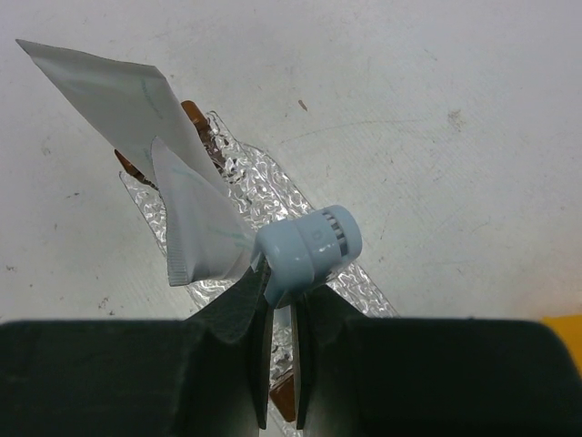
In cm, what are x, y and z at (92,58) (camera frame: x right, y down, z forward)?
(-6.2, -5.0, 11.1)

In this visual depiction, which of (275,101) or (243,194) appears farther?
(275,101)

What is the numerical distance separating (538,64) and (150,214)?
34.0cm

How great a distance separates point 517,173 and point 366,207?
12.5 centimetres

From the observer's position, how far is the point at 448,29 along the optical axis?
31.9 cm

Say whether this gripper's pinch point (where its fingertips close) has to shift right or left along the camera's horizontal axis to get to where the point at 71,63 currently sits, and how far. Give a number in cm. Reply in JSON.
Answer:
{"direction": "left", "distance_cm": 6.8}

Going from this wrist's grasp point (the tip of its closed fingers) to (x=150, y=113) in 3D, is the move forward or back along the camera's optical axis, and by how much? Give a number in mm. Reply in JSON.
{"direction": "back", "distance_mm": 20}

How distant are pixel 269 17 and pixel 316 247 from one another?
324 millimetres

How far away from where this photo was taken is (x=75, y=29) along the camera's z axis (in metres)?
0.345

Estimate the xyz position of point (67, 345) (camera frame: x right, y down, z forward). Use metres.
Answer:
(-0.020, 0.012, 0.032)

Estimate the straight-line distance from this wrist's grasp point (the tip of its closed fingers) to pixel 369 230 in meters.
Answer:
0.149

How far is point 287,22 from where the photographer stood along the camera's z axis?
1.087 feet

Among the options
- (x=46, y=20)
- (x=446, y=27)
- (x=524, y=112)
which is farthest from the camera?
(x=46, y=20)

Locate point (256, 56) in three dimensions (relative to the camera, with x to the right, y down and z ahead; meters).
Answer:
(-0.029, -0.146, 0.325)

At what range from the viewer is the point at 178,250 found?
0.112 m

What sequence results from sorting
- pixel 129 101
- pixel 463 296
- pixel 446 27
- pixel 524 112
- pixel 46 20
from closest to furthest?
1. pixel 129 101
2. pixel 463 296
3. pixel 524 112
4. pixel 446 27
5. pixel 46 20

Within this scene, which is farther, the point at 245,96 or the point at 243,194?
the point at 245,96

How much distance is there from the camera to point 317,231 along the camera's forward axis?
75 mm

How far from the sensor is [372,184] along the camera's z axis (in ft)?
0.954

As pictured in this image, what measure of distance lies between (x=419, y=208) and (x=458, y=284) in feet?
0.212

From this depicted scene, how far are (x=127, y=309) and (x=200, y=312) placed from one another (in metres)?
0.226

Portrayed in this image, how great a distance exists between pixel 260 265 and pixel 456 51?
29.7cm

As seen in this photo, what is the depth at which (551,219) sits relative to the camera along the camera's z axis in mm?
275

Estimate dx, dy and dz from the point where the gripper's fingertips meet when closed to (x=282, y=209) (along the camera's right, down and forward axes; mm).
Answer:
(-2, -25, 139)

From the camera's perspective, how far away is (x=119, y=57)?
33.5 centimetres

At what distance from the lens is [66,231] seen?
29.7 centimetres
